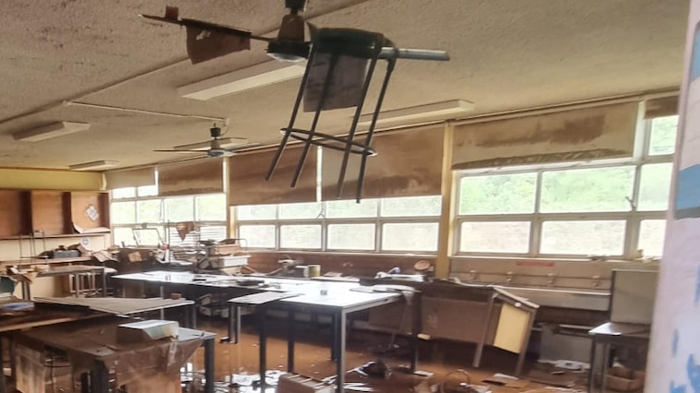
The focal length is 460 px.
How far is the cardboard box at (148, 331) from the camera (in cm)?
273.0
